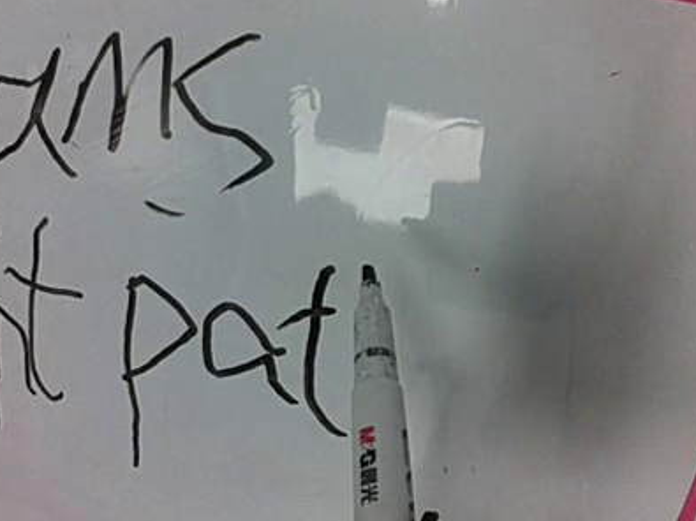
* **the point at column 695, row 298 observed depth:** 14.5 cm
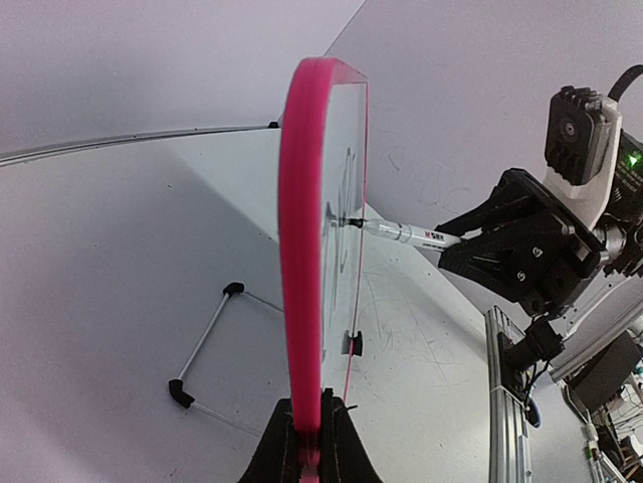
* **the point at column 242, row 301 observed depth:** 36.5 cm
